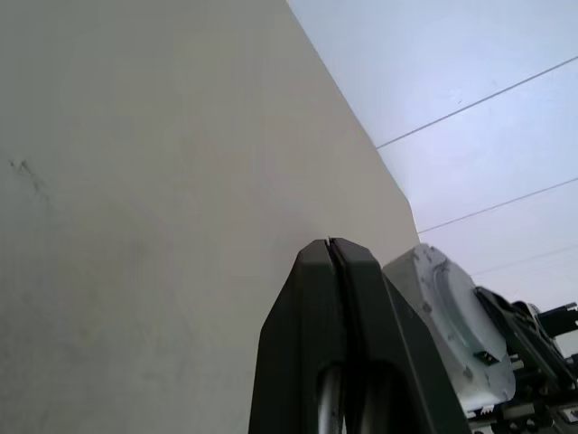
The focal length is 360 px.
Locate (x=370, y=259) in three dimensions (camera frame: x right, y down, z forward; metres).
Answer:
(0.019, 0.010, 0.078)

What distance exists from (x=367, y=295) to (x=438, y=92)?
0.631 meters

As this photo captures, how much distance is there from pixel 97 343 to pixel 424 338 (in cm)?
10.3

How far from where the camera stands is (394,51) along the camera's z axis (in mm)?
561

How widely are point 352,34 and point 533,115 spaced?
357mm

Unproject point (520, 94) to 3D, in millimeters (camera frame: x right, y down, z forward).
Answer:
(401, -206, 596)

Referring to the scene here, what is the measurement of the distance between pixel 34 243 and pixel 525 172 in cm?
81.3

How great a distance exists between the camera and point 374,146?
68.1 centimetres

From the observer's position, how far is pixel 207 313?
16.1cm

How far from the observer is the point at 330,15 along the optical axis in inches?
20.75

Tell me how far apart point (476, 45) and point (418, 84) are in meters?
0.099

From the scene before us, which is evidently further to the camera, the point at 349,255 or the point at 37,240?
the point at 37,240

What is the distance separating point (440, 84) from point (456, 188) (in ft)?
0.782

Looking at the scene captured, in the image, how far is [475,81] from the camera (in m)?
0.585

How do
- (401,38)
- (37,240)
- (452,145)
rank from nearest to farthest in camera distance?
(37,240) → (401,38) → (452,145)

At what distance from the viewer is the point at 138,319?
13.1 cm

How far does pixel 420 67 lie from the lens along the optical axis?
0.577 m

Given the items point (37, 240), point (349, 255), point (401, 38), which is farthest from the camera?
point (401, 38)

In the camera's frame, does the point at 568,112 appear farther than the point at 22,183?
Yes

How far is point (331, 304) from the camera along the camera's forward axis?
2.64 inches

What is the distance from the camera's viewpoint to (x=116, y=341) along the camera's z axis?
120mm

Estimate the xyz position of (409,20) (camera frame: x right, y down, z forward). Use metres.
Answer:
(0.187, -0.294, 0.531)
